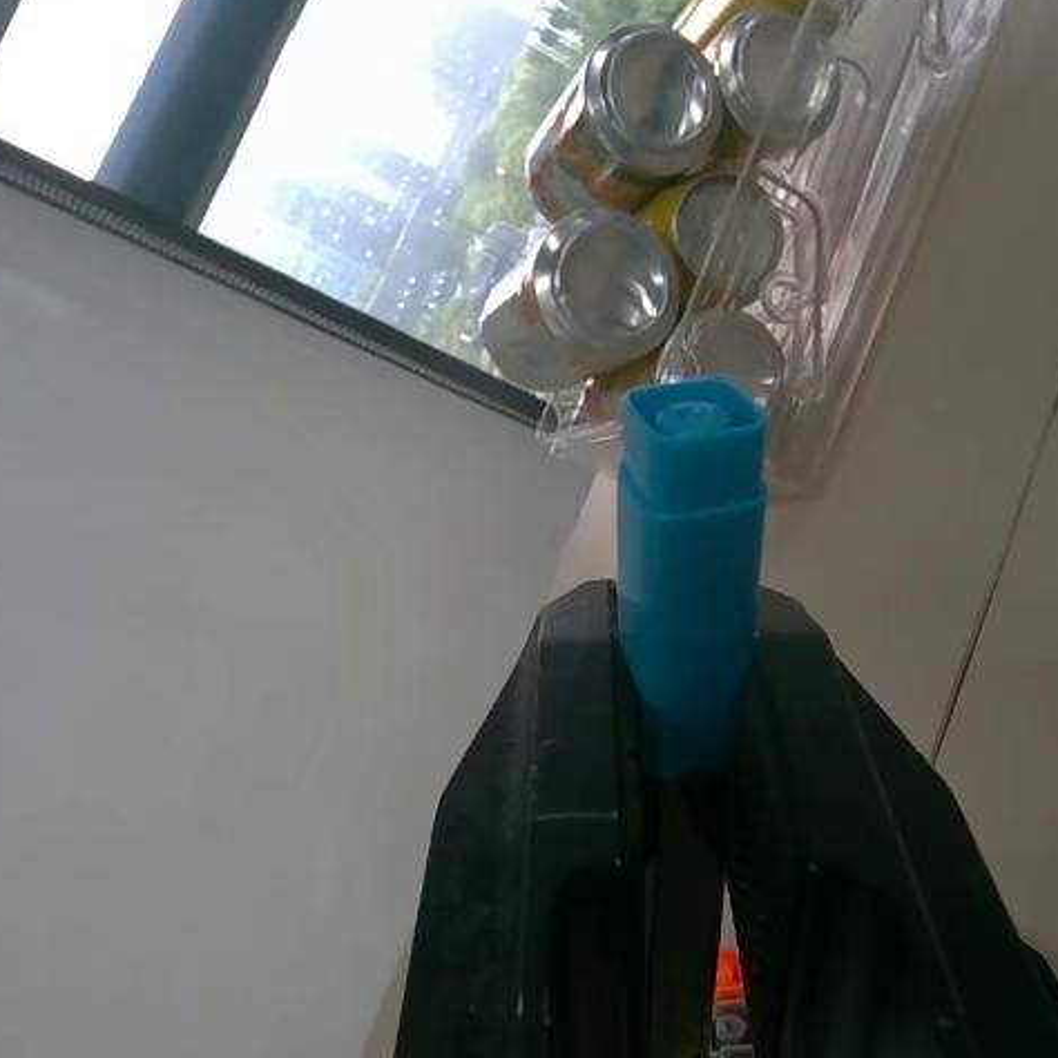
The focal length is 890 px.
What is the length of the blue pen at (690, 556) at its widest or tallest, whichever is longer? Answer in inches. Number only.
1.3
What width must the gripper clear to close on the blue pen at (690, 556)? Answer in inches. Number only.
0.4
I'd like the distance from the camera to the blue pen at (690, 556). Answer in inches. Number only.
2.6
